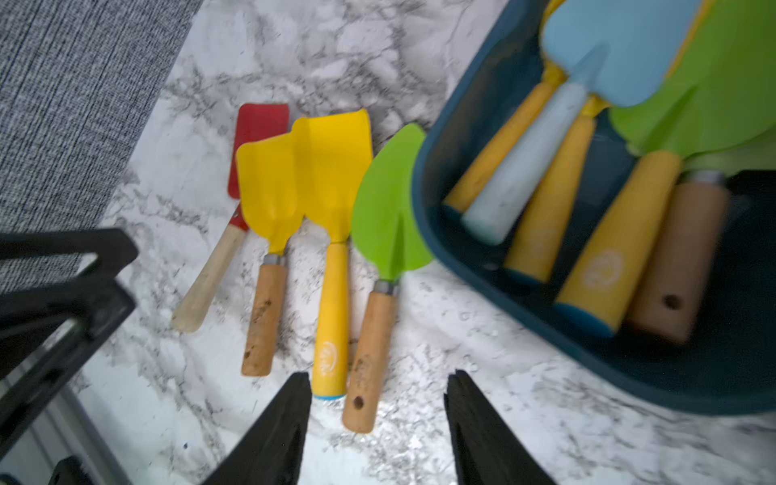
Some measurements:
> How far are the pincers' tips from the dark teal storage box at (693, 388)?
0.116 m
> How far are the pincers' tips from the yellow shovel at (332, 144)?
0.183 m
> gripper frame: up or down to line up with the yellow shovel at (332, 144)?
up
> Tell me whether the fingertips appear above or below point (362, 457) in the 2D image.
above
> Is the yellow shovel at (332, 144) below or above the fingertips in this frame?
above
